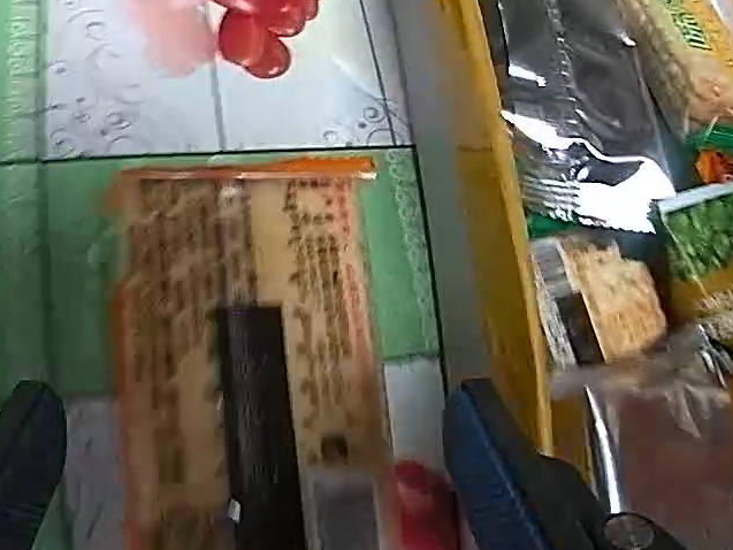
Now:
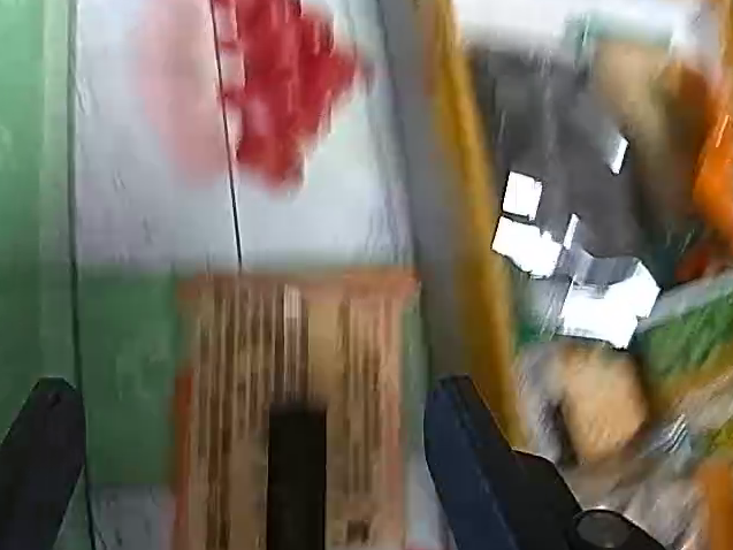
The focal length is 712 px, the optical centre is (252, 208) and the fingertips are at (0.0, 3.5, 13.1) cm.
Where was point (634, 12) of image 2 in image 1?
out of view
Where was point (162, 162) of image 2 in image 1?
[138, 50]
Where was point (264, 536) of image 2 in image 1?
[225, 460]
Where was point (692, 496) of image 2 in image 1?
[720, 405]
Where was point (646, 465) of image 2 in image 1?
[671, 368]
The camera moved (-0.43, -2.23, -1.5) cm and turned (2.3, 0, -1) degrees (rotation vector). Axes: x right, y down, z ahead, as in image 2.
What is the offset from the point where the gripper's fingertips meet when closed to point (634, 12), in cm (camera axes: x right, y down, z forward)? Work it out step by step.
In image 1: out of view, so can't triangulate
Estimated depth ≈ 28.0 cm
Right of the camera ≈ 17.3 cm
Down from the camera ≈ -8.9 cm
From the fingertips = (right, down, depth) - fingertips = (17.3, -8.9, 28.0) - (0.0, 3.5, 13.1) = (17.3, -12.4, 14.9) cm
Would the fingertips close on that exact spot? no
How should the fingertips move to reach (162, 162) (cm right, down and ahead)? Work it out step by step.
In image 1: (138, 50)
Lens distortion: small
Corrected for the turn = (138, 50) rotated by (-2.3, 0, 1) degrees = (141, 78)
Parallax in y = 78 - 162 = -84 px
Pixels from centre = 78 - 208 = -130 px
Depth = (focal length · move down - pixels from centre · move ahead) / parallax = (712 · (-2.23) - (-130) · (-1.5)) / (-84) = (-1587.76 - 195) / (-84) = -1782.76 / (-84) = 21.2 cm
Right of the camera = (x - centre x) · depth / focal length = (162 - 252) · 21.2 / 712 = -2.7 cm
Down from the camera = (y - centre y) · depth / focal length = (162 - 208) · 21.2 / 712 = -1.4 cm
From the fingertips = (right, down, depth) - fingertips = (-2.7, -1.4, 21.2) - (0.0, 3.5, 13.1) = (-2.7, -4.9, 8.1) cm
Would the fingertips close on that exact spot? no
